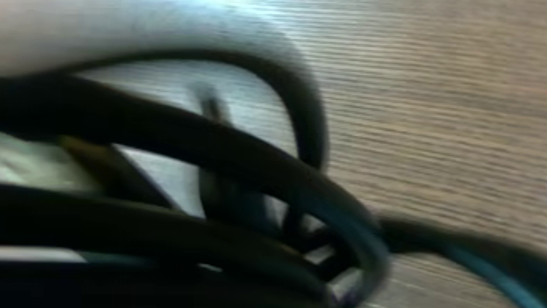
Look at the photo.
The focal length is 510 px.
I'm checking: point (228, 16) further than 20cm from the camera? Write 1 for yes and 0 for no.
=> 1
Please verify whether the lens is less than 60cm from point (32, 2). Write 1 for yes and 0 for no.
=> 1
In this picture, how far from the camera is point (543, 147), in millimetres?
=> 201mm
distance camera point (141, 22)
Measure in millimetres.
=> 283mm
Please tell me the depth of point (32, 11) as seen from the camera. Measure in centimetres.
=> 31.8cm
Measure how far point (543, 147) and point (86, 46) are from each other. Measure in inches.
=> 9.7in
